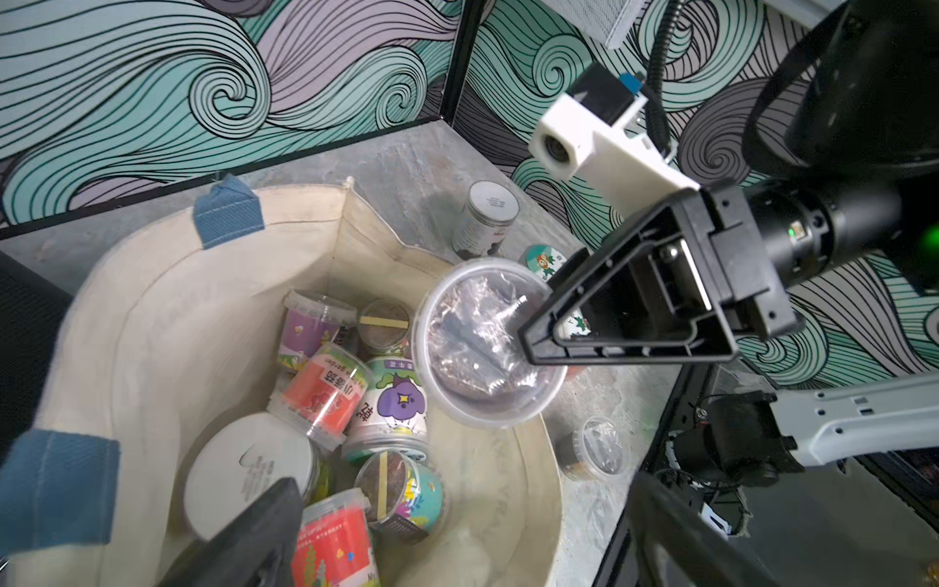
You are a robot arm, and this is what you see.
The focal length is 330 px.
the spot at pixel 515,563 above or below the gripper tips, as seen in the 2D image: below
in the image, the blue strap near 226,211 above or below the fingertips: above
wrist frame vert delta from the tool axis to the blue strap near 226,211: up: 4.2 cm
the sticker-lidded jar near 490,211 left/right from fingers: right: 4.2 cm
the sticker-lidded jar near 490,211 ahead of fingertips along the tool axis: 44.5 cm
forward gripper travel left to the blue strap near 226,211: 14.5 cm
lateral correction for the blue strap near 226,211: left: 14.8 cm
